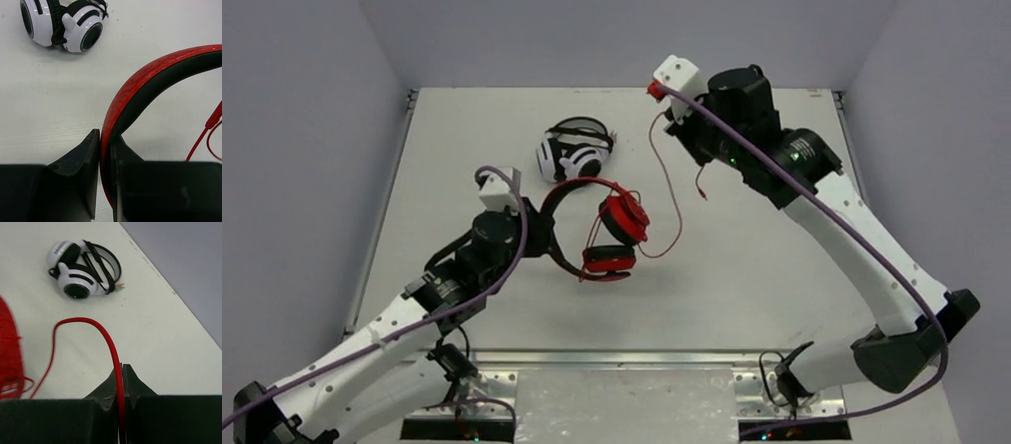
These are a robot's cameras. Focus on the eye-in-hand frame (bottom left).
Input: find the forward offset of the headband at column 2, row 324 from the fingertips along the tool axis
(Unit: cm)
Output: Roughly 6.0 centimetres.
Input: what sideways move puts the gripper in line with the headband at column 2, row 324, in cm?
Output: For the headband at column 2, row 324: 13.2 centimetres left.
